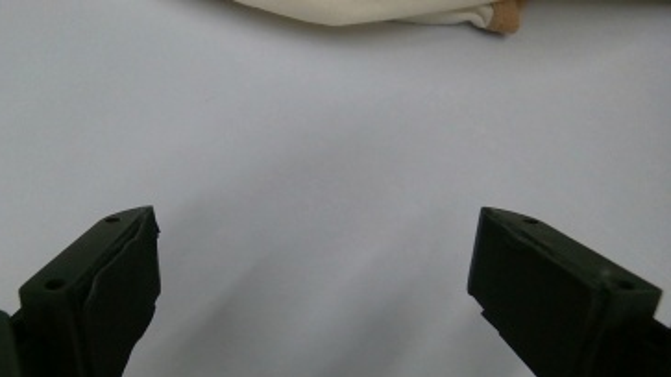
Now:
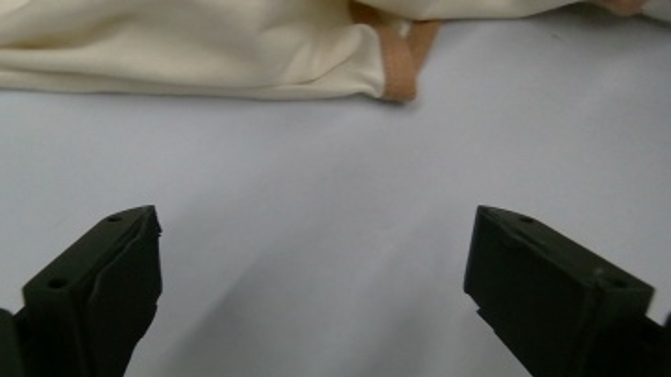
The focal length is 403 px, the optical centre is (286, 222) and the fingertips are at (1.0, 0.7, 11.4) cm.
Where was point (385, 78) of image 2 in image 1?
[493, 10]
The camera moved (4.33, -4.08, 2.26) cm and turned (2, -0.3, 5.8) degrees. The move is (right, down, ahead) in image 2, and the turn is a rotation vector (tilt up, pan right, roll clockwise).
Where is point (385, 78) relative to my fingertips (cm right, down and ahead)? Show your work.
Same point in image 1: (493, 10)
Lens distortion: small
Without the rotation = (493, 10) rotated by (-2, 0.3, -5.8) degrees = (470, 8)
Parallax in x = 470 - 385 = 85 px
Pixels from centre = 470 - 286 = 184 px
Depth = (focal length · move right - pixels from centre · move ahead) / parallax = (403 · 4.33 - 184 · 2.26) / 85 = (1744.99 - 415.84) / 85 = 1329.15 / 85 = 15.6 cm
Right of the camera = (x - centre x) · depth / focal length = (385 - 286) · 15.6 / 403 = 3.8 cm
Down from the camera = (y - centre y) · depth / focal length = (78 - 222) · 15.6 / 403 = -5.6 cm
Offset = (right, down, depth) - fingertips = (3.8, -5.6, 15.6) - (1.0, 0.7, 11.4) = (2.8, -6.3, 4.2) cm
Is that point where the fingertips would close? no
